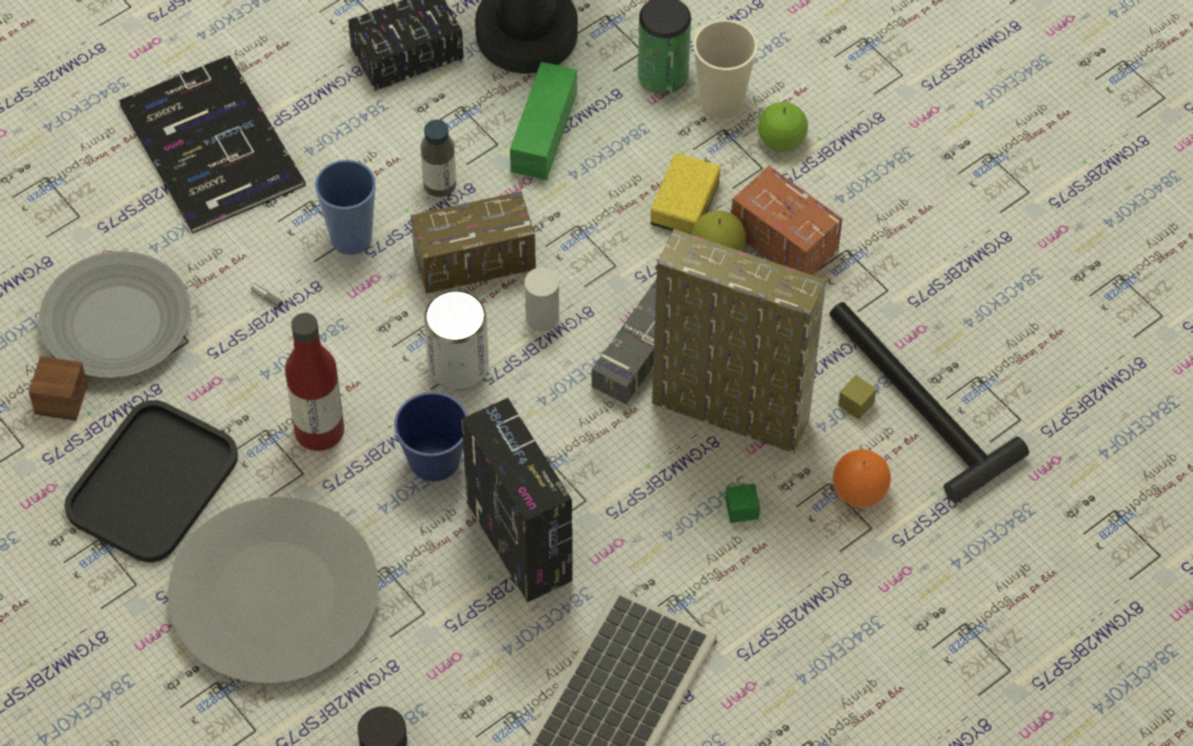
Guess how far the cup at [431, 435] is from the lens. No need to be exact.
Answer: 360 centimeters.
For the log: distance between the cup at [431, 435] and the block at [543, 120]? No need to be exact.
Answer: 46 centimeters.
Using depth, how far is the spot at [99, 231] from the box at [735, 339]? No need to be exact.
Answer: 85 centimeters.
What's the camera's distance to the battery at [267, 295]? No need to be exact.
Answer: 371 centimeters.
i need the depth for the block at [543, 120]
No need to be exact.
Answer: 380 centimeters.
